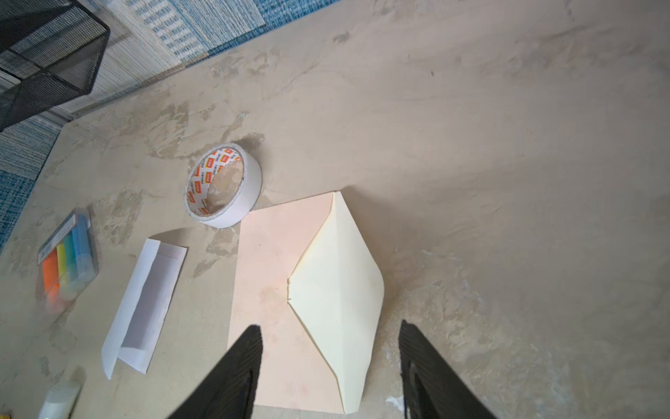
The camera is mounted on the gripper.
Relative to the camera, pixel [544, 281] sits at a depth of 150 mm.
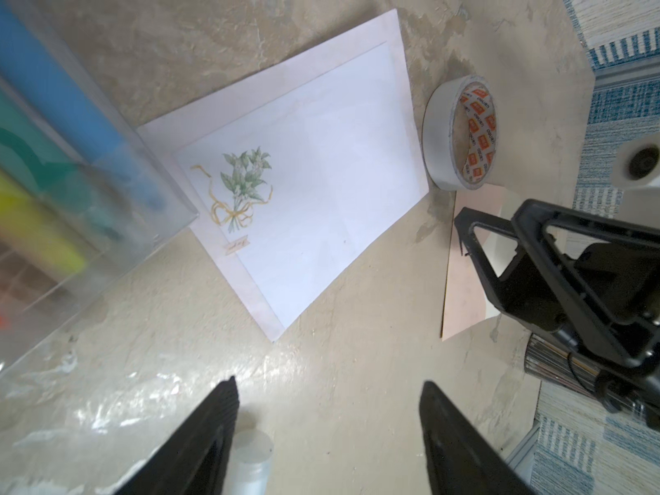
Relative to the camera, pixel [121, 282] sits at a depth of 120 mm.
